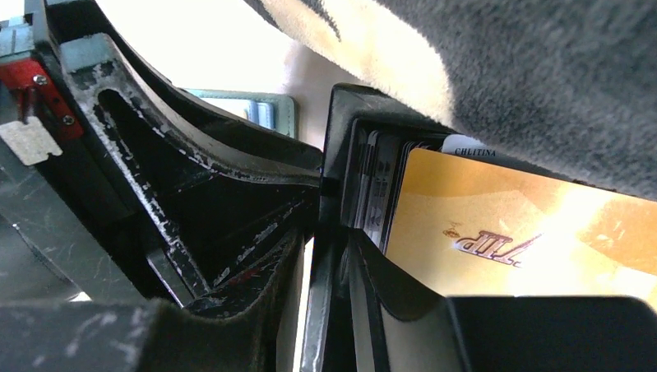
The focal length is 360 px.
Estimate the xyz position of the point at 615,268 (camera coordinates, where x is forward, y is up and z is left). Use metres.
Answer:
(0.107, -0.026, -0.089)

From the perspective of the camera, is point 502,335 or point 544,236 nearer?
point 502,335

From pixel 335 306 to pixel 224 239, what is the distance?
0.05 meters

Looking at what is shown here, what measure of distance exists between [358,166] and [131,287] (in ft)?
0.25

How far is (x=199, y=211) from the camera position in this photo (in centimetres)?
11.3

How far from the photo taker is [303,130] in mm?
204

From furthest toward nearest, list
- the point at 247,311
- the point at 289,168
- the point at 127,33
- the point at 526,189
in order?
1. the point at 127,33
2. the point at 289,168
3. the point at 526,189
4. the point at 247,311

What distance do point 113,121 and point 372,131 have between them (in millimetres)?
71

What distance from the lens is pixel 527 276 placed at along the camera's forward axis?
11.6 centimetres

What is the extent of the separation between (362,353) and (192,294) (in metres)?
0.05

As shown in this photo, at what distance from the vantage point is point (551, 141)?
6.1 centimetres

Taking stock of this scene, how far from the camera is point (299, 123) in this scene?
0.668ft

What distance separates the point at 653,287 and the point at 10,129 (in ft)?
0.55

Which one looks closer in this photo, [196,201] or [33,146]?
[33,146]

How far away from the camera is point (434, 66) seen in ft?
0.24

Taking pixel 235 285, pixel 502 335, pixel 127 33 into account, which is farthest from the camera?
pixel 127 33

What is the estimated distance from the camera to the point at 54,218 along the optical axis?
77 millimetres

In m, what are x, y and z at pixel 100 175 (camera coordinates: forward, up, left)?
(0.087, 0.003, 0.055)

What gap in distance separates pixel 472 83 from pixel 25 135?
0.08m

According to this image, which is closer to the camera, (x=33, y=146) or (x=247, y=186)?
(x=33, y=146)

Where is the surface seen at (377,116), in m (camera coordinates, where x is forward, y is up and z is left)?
(0.111, 0.022, -0.015)

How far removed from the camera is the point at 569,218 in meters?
0.11

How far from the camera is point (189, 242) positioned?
0.378ft
